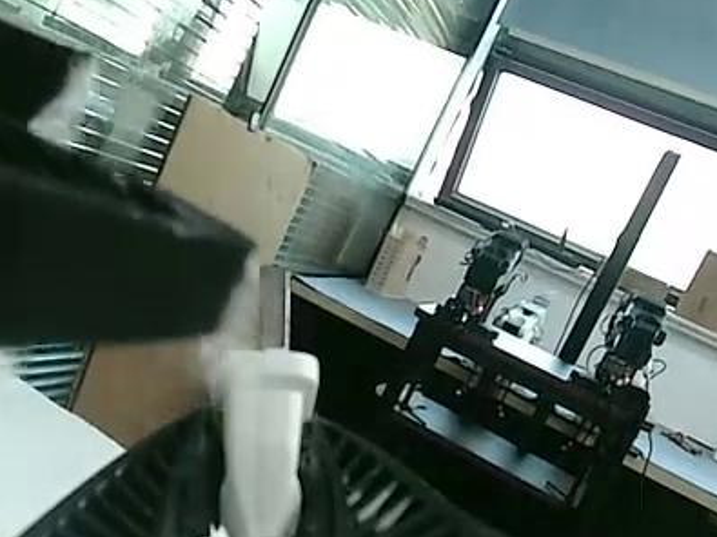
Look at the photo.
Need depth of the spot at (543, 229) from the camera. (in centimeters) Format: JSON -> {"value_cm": 227.3}
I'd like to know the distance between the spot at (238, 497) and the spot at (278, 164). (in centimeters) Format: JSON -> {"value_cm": 134.8}
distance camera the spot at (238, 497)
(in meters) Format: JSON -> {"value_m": 0.107}
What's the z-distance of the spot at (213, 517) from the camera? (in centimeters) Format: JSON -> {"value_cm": 11.1}
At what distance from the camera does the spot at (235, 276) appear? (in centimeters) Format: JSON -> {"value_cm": 8.0}
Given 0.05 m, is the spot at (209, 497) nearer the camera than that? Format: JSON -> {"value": false}
